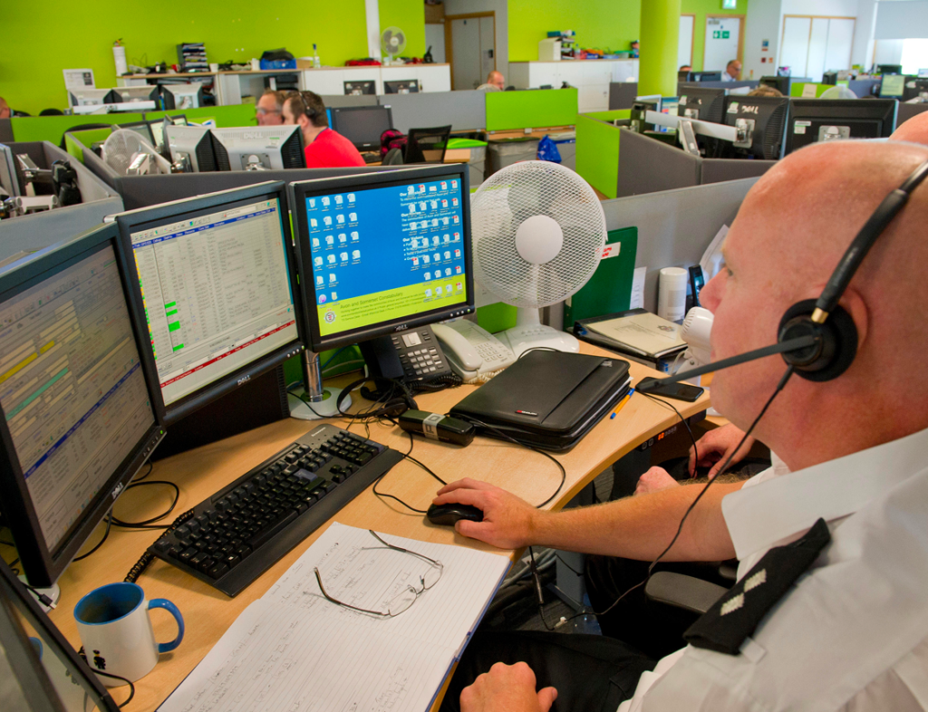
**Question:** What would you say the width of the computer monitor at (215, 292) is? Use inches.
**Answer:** Approx. 12.1 in

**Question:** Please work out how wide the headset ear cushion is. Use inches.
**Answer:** Approx. 2.5 in

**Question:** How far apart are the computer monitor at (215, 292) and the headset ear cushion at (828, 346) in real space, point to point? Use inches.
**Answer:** Approx. 33.1 in

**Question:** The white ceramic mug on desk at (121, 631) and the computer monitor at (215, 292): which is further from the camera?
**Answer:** The computer monitor

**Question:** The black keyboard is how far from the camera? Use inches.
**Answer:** Approx. 47.2 in

